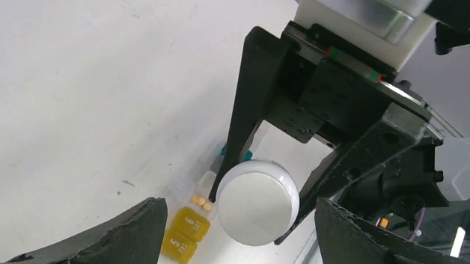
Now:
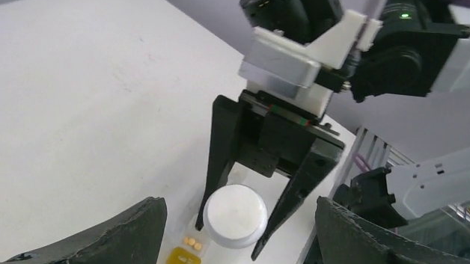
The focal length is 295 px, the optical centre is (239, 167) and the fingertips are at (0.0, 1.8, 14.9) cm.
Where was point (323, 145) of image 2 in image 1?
[401, 114]
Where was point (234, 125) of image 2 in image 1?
[273, 73]
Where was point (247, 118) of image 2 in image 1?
[288, 64]
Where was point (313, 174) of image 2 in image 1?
[374, 152]
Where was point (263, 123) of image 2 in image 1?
[313, 73]
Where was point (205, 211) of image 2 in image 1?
[218, 193]
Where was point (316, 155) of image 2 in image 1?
[387, 128]
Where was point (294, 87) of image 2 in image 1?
[391, 18]
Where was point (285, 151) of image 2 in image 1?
[335, 114]
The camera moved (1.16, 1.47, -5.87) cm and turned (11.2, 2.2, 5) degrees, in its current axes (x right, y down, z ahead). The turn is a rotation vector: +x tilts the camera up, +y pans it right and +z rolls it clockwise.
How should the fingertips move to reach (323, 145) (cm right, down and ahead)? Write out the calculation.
Same point in image 1: (401, 114)
Lens distortion: small
With the camera's turn undone = (401, 114) rotated by (-11.2, -2.2, -5) degrees = (381, 160)
Parallax in x = 381 - 323 = 58 px
Pixels from centre = 381 - 239 = 142 px
Depth = (focal length × move right - pixels from centre × move ahead) / parallax = (295 × 1.16 - 142 × (-5.87)) / 58 = (342.2 - (-833.54)) / 58 = 1175.74 / 58 = 20.3 cm
Right of the camera = (x - centre x) × depth / focal length = (323 - 239) × 20.3 / 295 = 5.8 cm
Down from the camera = (y - centre y) × depth / focal length = (145 - 167) × 20.3 / 295 = -1.5 cm
From the fingertips = (right, down, depth) - fingertips = (5.8, -1.5, 20.3) - (0.0, 1.8, 14.9) = (5.8, -3.3, 5.4) cm
If I closed now, would that point be between the fingertips? no
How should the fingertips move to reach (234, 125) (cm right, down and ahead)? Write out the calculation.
Same point in image 1: (273, 73)
Lens distortion: small
With the camera's turn undone = (273, 73) rotated by (-11.2, -2.2, -5) degrees = (255, 132)
Parallax in x = 255 - 234 = 21 px
Pixels from centre = 255 - 239 = 16 px
Depth = (focal length × move right - pixels from centre × move ahead) / parallax = (295 × 1.16 - 16 × (-5.87)) / 21 = (342.2 - (-93.92)) / 21 = 436.12 / 21 = 20.8 cm
Right of the camera = (x - centre x) × depth / focal length = (234 - 239) × 20.8 / 295 = -0.4 cm
Down from the camera = (y - centre y) × depth / focal length = (125 - 167) × 20.8 / 295 = -3.0 cm
From the fingertips = (right, down, depth) - fingertips = (-0.4, -3.0, 20.8) - (0.0, 1.8, 14.9) = (-0.4, -4.8, 5.9) cm
If I closed now, would that point be between the fingertips? no
